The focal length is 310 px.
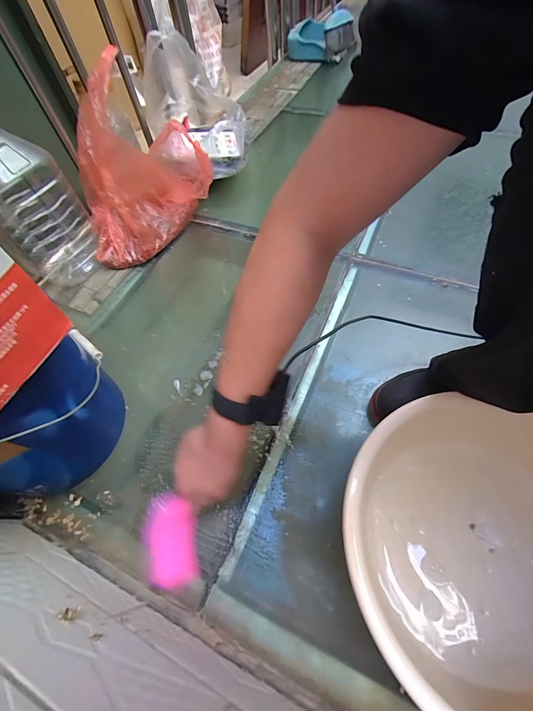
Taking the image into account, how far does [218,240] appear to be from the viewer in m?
0.776

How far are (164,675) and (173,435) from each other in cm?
29.8

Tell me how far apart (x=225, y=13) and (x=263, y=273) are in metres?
2.756

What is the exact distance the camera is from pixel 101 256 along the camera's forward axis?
73.6 centimetres

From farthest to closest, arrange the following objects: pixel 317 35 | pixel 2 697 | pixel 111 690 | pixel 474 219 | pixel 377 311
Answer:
pixel 317 35 > pixel 474 219 > pixel 377 311 > pixel 111 690 > pixel 2 697

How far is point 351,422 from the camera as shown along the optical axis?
513mm

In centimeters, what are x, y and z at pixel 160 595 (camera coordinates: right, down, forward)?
(-14.0, 31.6, 40.9)

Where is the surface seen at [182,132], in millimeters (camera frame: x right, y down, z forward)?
(-181, -483, 674)

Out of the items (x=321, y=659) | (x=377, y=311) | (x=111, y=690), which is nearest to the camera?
(x=111, y=690)

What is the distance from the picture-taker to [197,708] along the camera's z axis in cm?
25.5

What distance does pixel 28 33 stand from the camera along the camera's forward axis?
0.647 m

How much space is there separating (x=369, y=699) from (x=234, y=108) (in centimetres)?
125.8

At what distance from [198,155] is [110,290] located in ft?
1.183

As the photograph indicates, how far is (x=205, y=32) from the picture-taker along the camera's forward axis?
1305mm

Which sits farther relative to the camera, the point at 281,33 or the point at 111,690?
the point at 281,33

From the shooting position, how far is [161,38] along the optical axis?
732mm

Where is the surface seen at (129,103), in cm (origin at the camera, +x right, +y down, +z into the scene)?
(-41.6, -76.6, 94.4)

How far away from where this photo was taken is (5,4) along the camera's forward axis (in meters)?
0.606

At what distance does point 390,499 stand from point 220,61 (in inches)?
70.77

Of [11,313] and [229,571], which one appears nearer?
[11,313]

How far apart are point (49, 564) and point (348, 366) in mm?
516

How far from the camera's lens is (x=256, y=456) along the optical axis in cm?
49.4

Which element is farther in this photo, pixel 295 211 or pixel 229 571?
pixel 229 571
